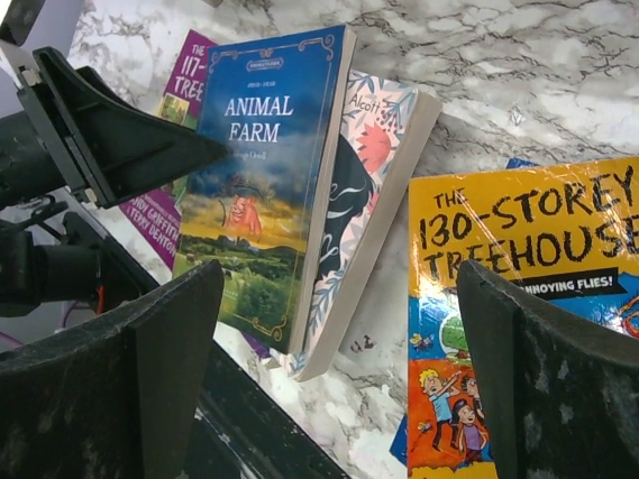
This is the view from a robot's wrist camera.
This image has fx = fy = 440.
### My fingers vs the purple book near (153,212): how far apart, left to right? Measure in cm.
18.8 cm left

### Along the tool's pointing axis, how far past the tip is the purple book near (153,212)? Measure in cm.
19.4 cm

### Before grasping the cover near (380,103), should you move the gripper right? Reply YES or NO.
YES

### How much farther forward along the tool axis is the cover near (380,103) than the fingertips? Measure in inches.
5.5 in

